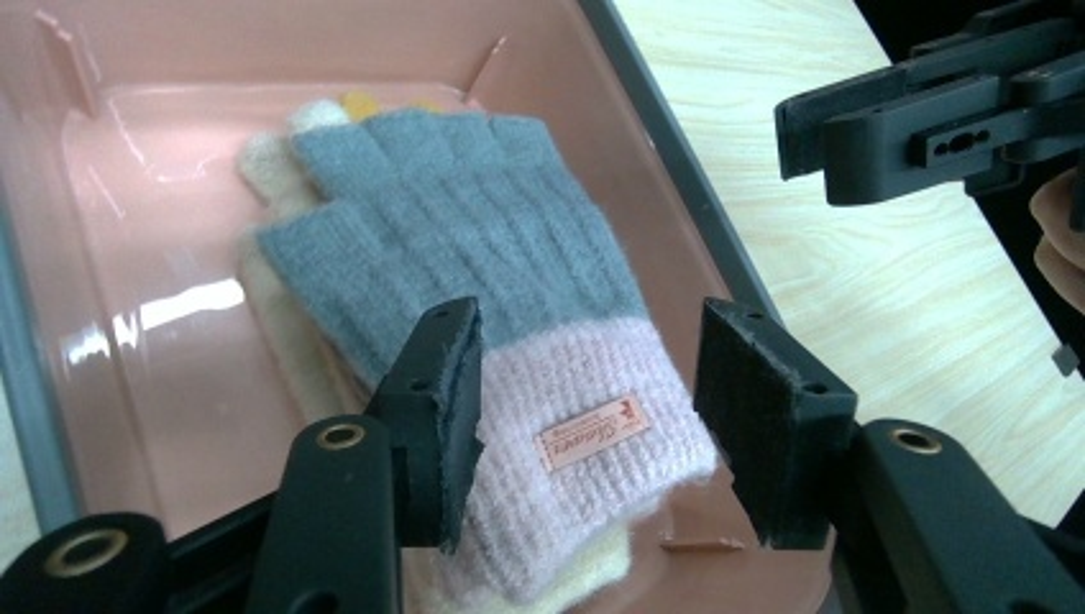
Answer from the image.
Suppose the image is rotated so its right edge becomes the top edge. Would the cream glove @ <290, 323> be below or above the small label @ <589, 431>?
Below
Printed on a clear overhead transparency and flipped over, which side of the cream glove @ <290, 323> would the small label @ <589, 431> show up on, left or right?
Left
Is it false that the pink bin @ <157, 154> sits right of the photo's centre?
Yes
